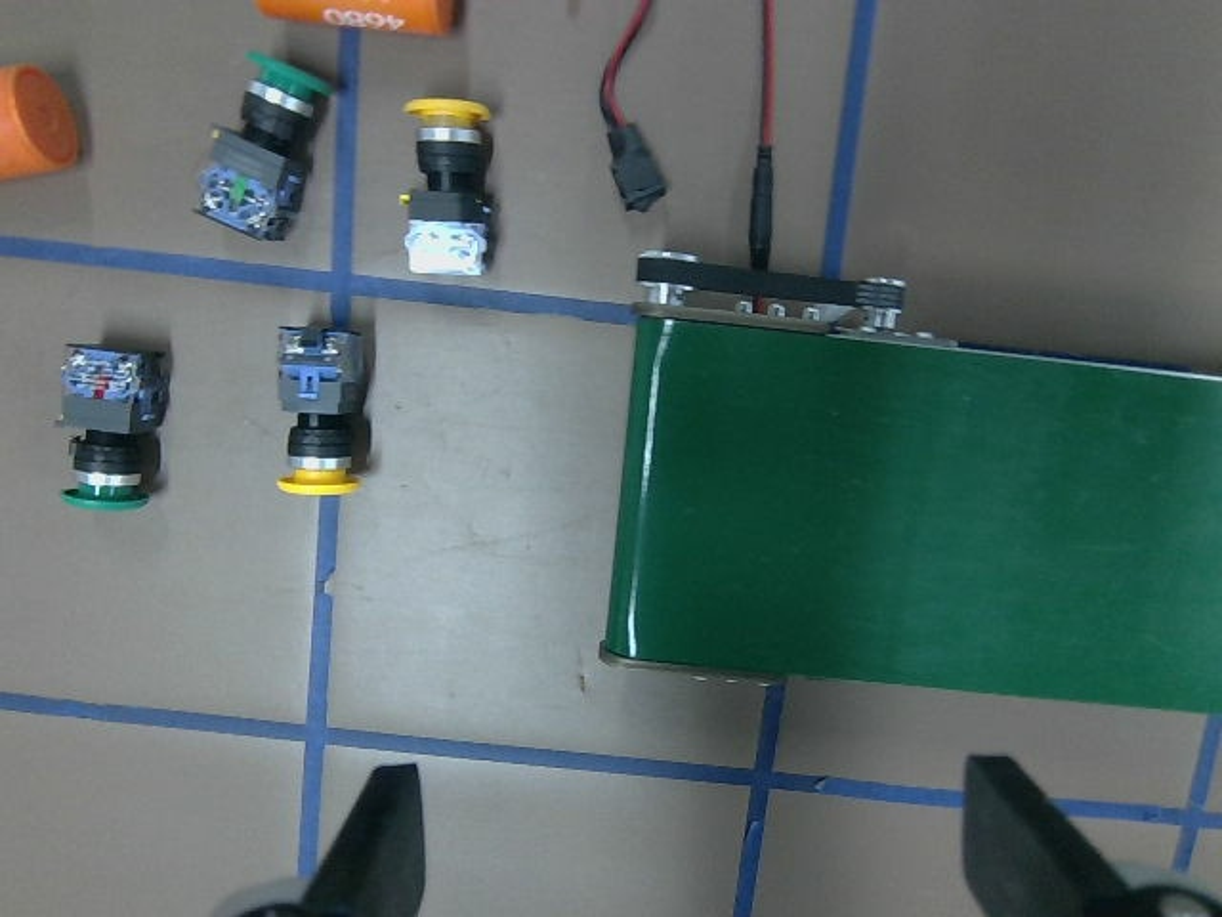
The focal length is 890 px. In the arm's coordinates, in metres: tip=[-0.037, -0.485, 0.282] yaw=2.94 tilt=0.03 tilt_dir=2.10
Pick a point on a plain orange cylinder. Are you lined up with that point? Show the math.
Plain orange cylinder: at (41, 142)
Going straight down, the gripper lands at: (637, 523)
Offset right in the image: about -0.263 m
Offset up in the image: about 0.172 m
Image right, in the arm's axes = (cos(yaw), sin(yaw)) = (cos(2.94), sin(2.94)) = (-0.980, 0.200)
Image up, in the arm's axes = (-sin(yaw), cos(yaw)) = (-0.200, -0.980)
Move = offset right * image right + offset up * image up = -0.263 * (-0.980, 0.200) + 0.172 * (-0.200, -0.980) = (0.223, -0.221) m
Goal = tip + move = (-0.037, -0.485) + (0.223, -0.221) = (0.186, -0.706) m
Distance to move = sqrt(0.223^2 + (-0.221)^2) = 0.314 m
Lined up (within 0.02 m)? 0.314 >= 0.02, so no
